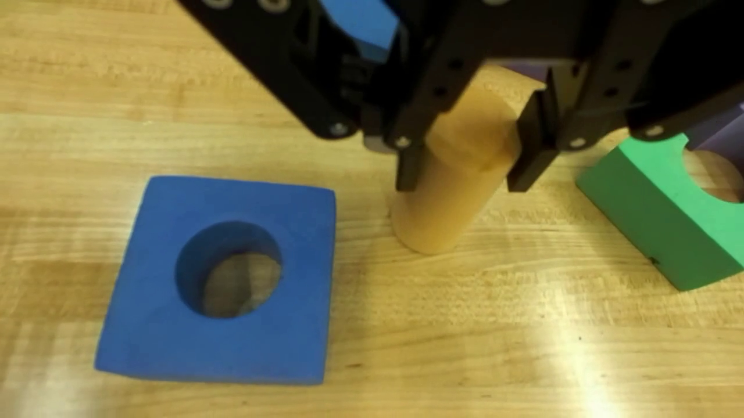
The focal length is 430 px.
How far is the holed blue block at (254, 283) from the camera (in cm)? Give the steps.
Real span ≈ 7.5 cm
Edge pixels: (118, 273), (330, 290)
Span in pixels = sqrt((330 - 118)^2 + (290 - 273)^2) = 213 px
Distance from the camera = focal length * real span / span in pixels = 430 * 7.5 / 213 = 15.1 cm
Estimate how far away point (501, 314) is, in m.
0.201
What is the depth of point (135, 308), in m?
0.145
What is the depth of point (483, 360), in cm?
18.9
